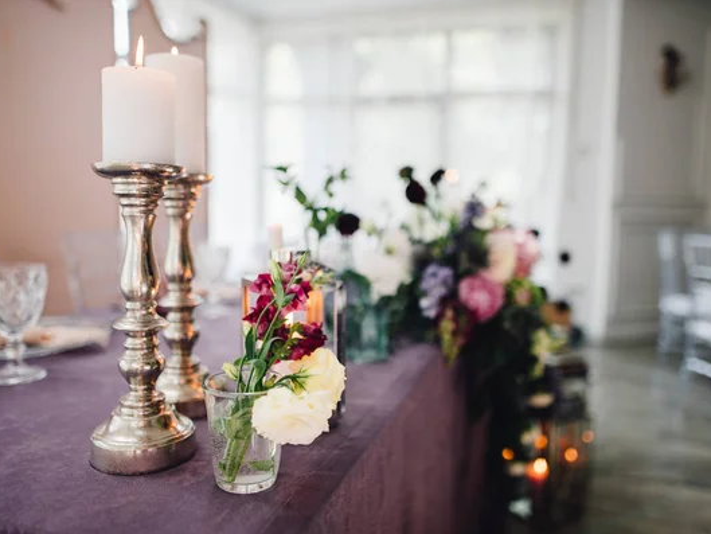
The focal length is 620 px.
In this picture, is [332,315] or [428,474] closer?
[332,315]

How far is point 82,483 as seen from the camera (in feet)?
1.89

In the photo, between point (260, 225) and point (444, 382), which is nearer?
point (444, 382)

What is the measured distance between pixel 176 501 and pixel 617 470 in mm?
2249

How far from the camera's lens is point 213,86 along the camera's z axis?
210 inches

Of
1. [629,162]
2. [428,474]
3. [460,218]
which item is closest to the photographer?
[428,474]

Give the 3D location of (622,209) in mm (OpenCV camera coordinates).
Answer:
(2033, -439, 4705)

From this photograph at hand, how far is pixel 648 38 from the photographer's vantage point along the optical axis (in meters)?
4.66

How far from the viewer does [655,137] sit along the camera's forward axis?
187 inches

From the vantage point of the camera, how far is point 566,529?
1.90 metres

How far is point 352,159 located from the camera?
563 cm

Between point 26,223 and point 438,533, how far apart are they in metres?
2.55

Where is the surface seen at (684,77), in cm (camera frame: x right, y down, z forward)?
(254, -146, 477)

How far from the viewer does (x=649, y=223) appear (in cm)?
479

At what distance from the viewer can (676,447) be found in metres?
2.63

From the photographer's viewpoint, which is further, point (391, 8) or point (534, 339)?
point (391, 8)

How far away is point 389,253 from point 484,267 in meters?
0.20

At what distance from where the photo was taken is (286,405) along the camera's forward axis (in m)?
0.52

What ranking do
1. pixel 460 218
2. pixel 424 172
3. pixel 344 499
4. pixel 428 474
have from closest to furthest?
pixel 344 499, pixel 428 474, pixel 460 218, pixel 424 172

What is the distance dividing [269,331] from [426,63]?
17.1ft

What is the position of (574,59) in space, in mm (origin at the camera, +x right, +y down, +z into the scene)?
(1746, -1650, 4940)

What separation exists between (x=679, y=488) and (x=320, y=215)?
6.39 ft

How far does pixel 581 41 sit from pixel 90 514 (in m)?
5.25
